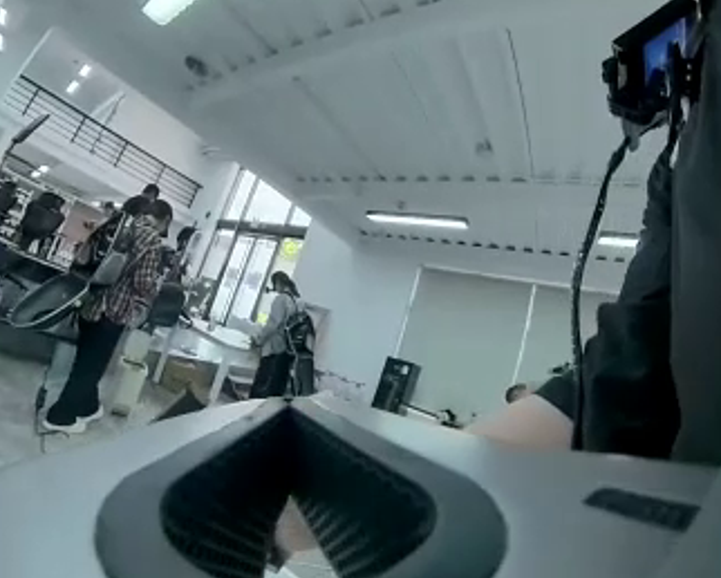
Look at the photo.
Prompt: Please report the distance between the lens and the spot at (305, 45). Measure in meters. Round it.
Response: ~1.9m

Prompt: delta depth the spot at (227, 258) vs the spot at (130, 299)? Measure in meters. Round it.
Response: ~3.6m

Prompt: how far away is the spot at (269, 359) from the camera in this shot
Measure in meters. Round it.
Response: ~2.9m

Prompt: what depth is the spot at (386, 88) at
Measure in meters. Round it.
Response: ~2.3m

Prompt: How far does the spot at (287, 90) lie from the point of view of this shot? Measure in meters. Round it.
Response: ~2.5m

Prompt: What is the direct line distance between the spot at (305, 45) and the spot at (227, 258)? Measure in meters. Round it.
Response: ~4.1m

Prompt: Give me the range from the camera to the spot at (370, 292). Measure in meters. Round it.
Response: ~5.4m

